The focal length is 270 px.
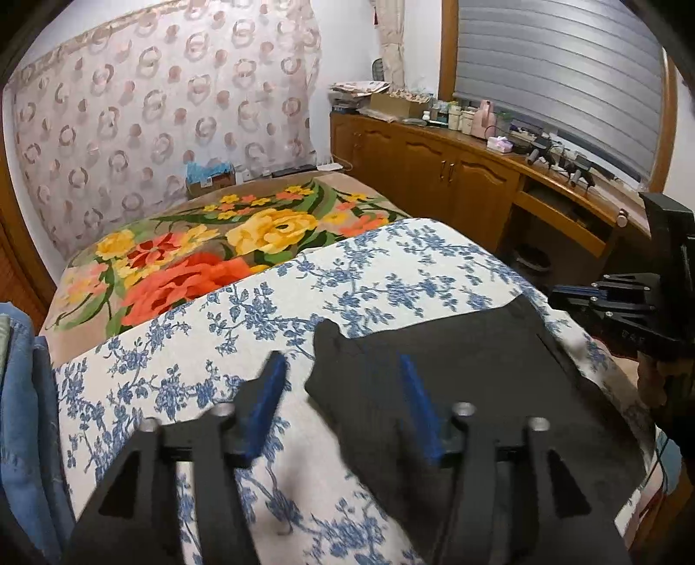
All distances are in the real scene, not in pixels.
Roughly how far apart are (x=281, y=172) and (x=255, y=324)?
1786 mm

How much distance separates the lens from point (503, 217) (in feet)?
3.44

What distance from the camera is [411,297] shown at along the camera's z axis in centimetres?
25.1

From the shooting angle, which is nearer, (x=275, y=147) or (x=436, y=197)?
(x=436, y=197)

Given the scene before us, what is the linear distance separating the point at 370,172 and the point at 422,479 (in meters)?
1.85

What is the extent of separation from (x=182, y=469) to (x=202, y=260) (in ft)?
2.36

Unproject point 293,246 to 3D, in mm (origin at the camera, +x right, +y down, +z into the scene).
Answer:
(-153, -125, 779)

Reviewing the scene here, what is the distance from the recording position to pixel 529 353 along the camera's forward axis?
19.6 cm

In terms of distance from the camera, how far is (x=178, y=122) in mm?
1207

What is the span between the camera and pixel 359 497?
0.13 m

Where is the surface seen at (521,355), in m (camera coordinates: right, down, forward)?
(0.156, 0.059, 0.195)

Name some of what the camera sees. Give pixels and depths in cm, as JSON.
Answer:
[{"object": "wooden cabinet", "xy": [435, 174], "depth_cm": 128.8}, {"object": "flowered blanket", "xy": [209, 252], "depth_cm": 76.3}]

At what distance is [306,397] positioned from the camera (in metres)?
0.18

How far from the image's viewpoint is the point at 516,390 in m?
0.17

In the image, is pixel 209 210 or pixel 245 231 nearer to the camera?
pixel 245 231

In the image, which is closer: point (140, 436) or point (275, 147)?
point (140, 436)

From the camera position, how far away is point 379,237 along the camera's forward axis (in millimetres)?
323

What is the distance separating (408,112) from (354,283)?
4.965 feet
